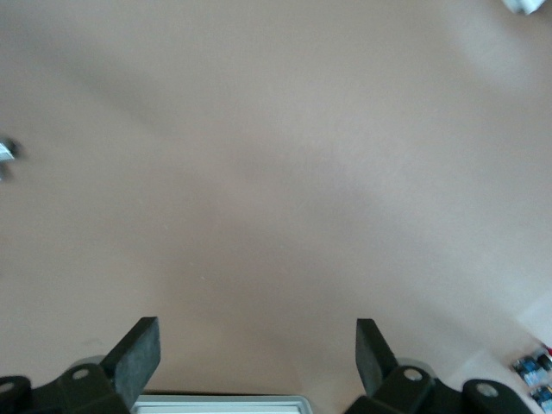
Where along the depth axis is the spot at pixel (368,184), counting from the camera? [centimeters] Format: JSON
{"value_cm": 42.7}

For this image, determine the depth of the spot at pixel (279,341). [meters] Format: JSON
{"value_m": 0.507}

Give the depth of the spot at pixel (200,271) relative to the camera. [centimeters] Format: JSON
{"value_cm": 43.2}

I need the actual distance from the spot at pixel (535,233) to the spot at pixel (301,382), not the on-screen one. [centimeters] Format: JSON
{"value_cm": 44.2}

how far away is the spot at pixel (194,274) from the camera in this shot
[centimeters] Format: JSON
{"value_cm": 43.2}

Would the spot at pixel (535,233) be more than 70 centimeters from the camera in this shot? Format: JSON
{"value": false}

